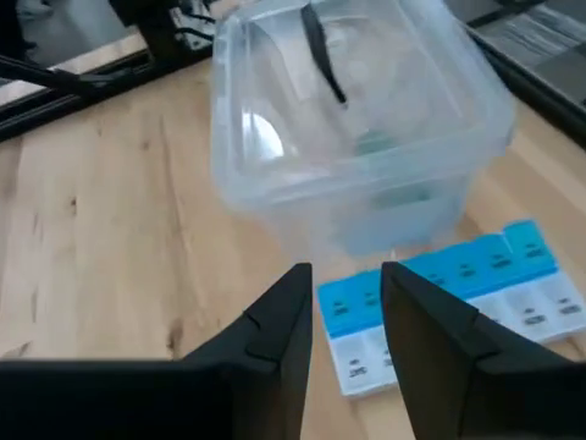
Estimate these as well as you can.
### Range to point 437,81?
278 mm

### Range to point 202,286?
399 mm

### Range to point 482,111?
235 mm

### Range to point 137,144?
560 mm

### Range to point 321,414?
304 mm

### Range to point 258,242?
413 mm

